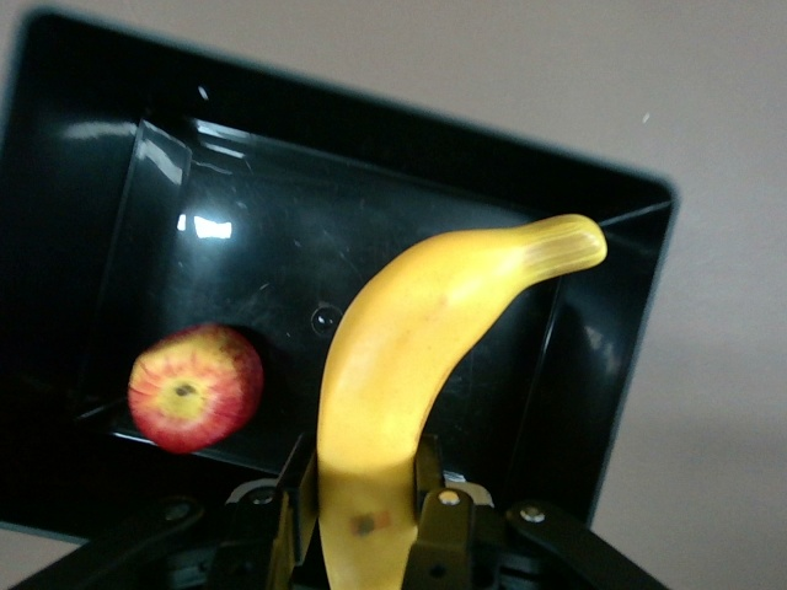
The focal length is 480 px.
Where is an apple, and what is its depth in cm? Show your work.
Position in the image: (194, 384)
Endpoints: (169, 335), (221, 439)
Span in pixels = sqrt((221 - 169)^2 + (439 - 335)^2) = 116 px
Real span ≈ 6.4 cm
Distance from the camera = focal length * real span / span in pixels = 480 * 6.4 / 116 = 26.5 cm
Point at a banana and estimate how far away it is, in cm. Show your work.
Position in the image: (416, 318)
Endpoints: (321, 533), (510, 227)
Span in pixels = sqrt((510 - 321)^2 + (533 - 227)^2) = 360 px
Real span ≈ 10.7 cm
Distance from the camera = focal length * real span / span in pixels = 480 * 10.7 / 360 = 14.3 cm
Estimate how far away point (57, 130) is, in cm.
24.7
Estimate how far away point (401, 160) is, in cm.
29.7
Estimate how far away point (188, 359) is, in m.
0.254
